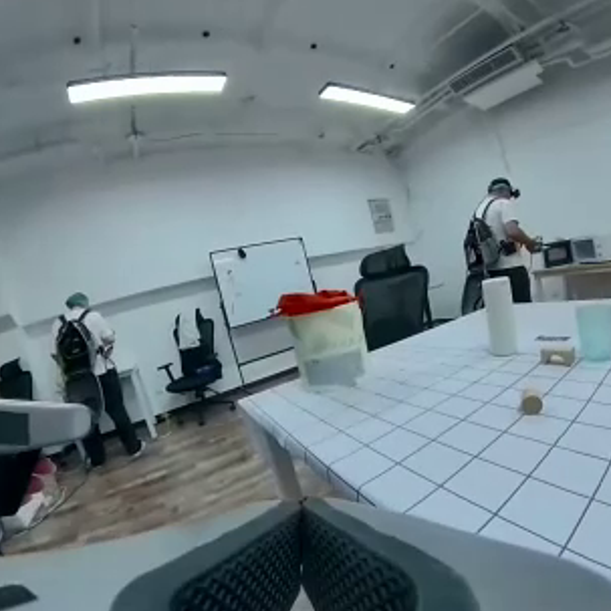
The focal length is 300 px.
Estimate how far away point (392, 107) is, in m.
2.801
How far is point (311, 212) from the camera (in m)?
4.004
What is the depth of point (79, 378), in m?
2.190
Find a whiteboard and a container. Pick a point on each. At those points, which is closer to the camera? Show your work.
Whiteboard: pixel (255, 275), depth ≈ 351.7 cm
Container: pixel (325, 321), depth ≈ 65.7 cm
Compare the depths: 65.7 < 351.7
Closer to the camera: container
